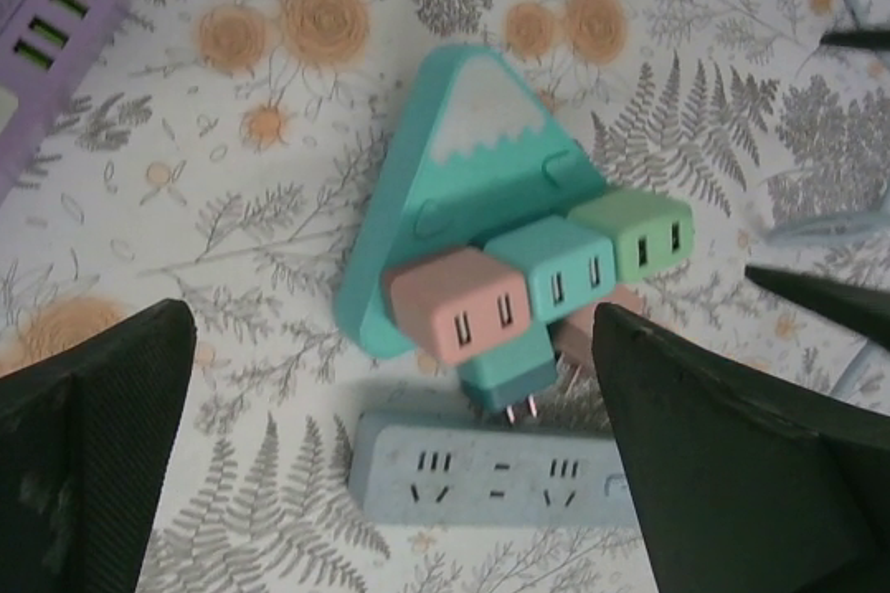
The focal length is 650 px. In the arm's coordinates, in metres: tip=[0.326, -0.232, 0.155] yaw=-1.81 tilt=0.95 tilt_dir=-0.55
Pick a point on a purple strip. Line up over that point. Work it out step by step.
Purple strip: at (12, 83)
Going straight down, the gripper lands at: (267, 281)
Offset right in the image: about -0.094 m
Offset up in the image: about 0.072 m
Image right, in the arm's axes = (cos(yaw), sin(yaw)) = (cos(-1.81), sin(-1.81)) = (-0.237, -0.972)
Image up, in the arm's axes = (-sin(yaw), cos(yaw)) = (0.972, -0.237)
Move = offset right * image right + offset up * image up = -0.094 * (-0.237, -0.972) + 0.072 * (0.972, -0.237) = (0.092, 0.074) m
Goal = tip + move = (0.326, -0.232) + (0.092, 0.074) = (0.418, -0.158) m
Distance to move = sqrt(0.092^2 + 0.074^2) = 0.118 m
Lined up to begin with (within 0.02 m)? 0.118 >= 0.02, so no
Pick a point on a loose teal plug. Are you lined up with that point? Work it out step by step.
Loose teal plug: at (516, 380)
Going straight down, the gripper lands at: (267, 281)
Offset right in the image: about 0.110 m
Offset up in the image: about -0.047 m
Image right, in the arm's axes = (cos(yaw), sin(yaw)) = (cos(-1.81), sin(-1.81)) = (-0.237, -0.972)
Image up, in the arm's axes = (-sin(yaw), cos(yaw)) = (0.972, -0.237)
Move = offset right * image right + offset up * image up = 0.110 * (-0.237, -0.972) + (-0.047) * (0.972, -0.237) = (-0.072, -0.096) m
Goal = tip + move = (0.326, -0.232) + (-0.072, -0.096) = (0.254, -0.328) m
Distance to move = sqrt((-0.072)^2 + (-0.096)^2) = 0.120 m
Lined up (within 0.02 m)? 0.120 >= 0.02, so no
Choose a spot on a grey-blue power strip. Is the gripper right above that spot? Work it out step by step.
Grey-blue power strip: at (499, 469)
Going straight down, the gripper lands at: (267, 281)
Offset right in the image: about 0.103 m
Offset up in the image: about -0.088 m
Image right, in the arm's axes = (cos(yaw), sin(yaw)) = (cos(-1.81), sin(-1.81)) = (-0.237, -0.972)
Image up, in the arm's axes = (-sin(yaw), cos(yaw)) = (0.972, -0.237)
Move = offset right * image right + offset up * image up = 0.103 * (-0.237, -0.972) + (-0.088) * (0.972, -0.237) = (-0.110, -0.079) m
Goal = tip + move = (0.326, -0.232) + (-0.110, -0.079) = (0.216, -0.311) m
Distance to move = sqrt((-0.110)^2 + (-0.079)^2) = 0.135 m
Lined up (within 0.02 m)? 0.135 >= 0.02, so no
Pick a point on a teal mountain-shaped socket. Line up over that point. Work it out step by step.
Teal mountain-shaped socket: at (478, 157)
Going straight down, the gripper lands at: (267, 281)
Offset right in the image: about 0.078 m
Offset up in the image: about 0.052 m
Image right, in the arm's axes = (cos(yaw), sin(yaw)) = (cos(-1.81), sin(-1.81)) = (-0.237, -0.972)
Image up, in the arm's axes = (-sin(yaw), cos(yaw)) = (0.972, -0.237)
Move = offset right * image right + offset up * image up = 0.078 * (-0.237, -0.972) + 0.052 * (0.972, -0.237) = (0.032, -0.088) m
Goal = tip + move = (0.326, -0.232) + (0.032, -0.088) = (0.358, -0.320) m
Distance to move = sqrt(0.032^2 + (-0.088)^2) = 0.094 m
Lined up to begin with (within 0.02 m)? 0.094 >= 0.02, so no
